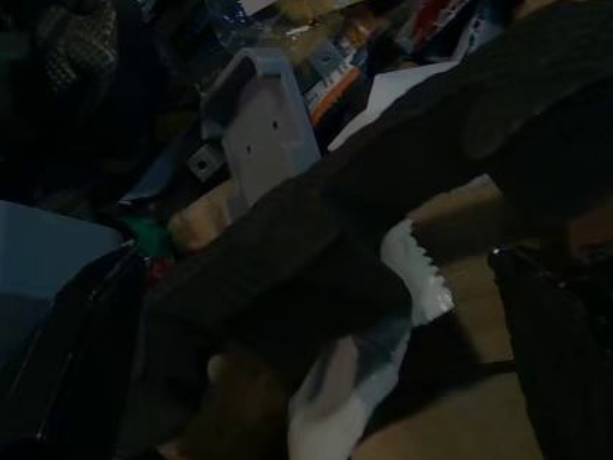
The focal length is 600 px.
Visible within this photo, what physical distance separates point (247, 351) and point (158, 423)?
27 millimetres

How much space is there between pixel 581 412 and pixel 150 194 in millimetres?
147

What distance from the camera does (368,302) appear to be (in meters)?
0.110

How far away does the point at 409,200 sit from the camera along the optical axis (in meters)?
0.107

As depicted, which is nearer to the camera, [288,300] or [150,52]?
[288,300]

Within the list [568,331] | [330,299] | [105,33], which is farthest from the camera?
[105,33]

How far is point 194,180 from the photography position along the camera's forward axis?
202mm

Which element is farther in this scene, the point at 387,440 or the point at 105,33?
the point at 105,33

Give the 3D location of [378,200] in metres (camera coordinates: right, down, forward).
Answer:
(0.013, -0.005, 0.107)

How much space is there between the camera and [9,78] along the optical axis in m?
0.163

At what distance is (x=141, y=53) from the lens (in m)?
0.180

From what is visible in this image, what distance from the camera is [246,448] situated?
5.41 inches

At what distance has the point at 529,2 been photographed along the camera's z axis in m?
0.161

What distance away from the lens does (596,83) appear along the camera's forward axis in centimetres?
7.3

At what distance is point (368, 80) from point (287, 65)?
0.024 m

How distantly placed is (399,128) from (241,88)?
102mm

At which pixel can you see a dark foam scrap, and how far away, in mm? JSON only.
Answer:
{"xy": [478, 113], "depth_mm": 82}

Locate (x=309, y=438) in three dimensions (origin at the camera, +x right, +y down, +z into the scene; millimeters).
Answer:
(1, 41, 122)
